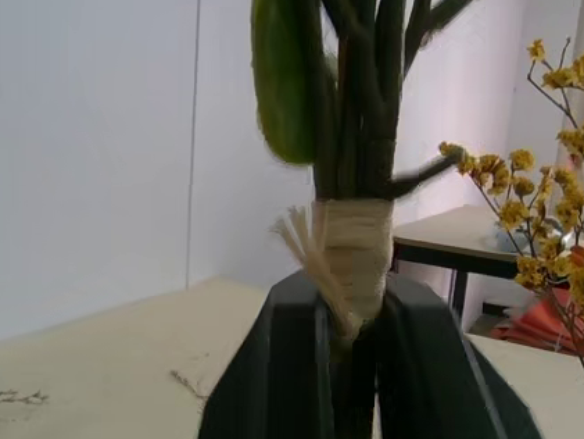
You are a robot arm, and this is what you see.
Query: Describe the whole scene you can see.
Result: Your dark gripper is in the foreground at a pale tabletop, with a bundle of thick green stems tied with a pale fibrous wrap between its fingers. Branches of small yellow flowers stand on the right, and a few dried sprigs lie on the tabletop. Behind are white walls or panels, another table and some orange-red items.
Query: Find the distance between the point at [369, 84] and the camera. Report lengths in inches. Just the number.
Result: 3.2
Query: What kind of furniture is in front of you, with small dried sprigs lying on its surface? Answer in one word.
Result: Table
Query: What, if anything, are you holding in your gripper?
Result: A tied bundle of green stems
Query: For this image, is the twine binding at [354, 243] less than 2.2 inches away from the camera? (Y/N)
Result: N.
